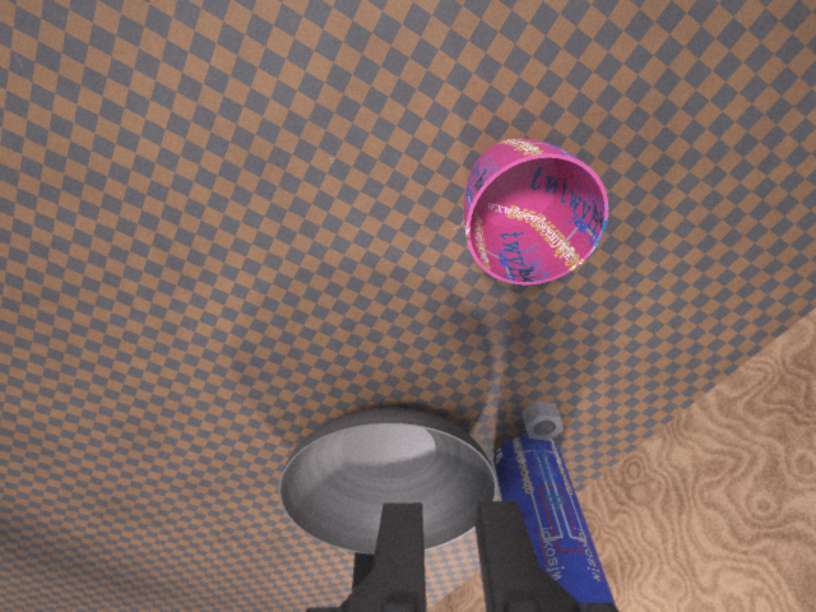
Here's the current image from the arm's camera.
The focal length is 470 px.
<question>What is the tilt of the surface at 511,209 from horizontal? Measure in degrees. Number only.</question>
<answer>0</answer>
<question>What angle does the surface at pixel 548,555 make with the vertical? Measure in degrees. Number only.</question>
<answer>0</answer>
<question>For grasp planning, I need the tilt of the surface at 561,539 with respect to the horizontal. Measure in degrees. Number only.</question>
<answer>90</answer>
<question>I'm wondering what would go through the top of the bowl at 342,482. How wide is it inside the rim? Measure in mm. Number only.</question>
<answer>151</answer>
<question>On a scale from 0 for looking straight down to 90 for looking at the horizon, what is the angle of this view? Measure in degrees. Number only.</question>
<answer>34</answer>
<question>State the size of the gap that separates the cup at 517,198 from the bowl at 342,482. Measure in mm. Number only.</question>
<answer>115</answer>
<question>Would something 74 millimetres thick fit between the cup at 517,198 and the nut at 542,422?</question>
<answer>yes</answer>
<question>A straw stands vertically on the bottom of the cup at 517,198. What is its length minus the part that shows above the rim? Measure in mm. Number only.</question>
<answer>49</answer>
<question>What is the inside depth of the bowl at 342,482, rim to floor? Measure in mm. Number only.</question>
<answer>41</answer>
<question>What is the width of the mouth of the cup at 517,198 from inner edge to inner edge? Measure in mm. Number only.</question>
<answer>60</answer>
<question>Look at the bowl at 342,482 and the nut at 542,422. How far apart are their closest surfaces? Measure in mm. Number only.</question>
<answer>37</answer>
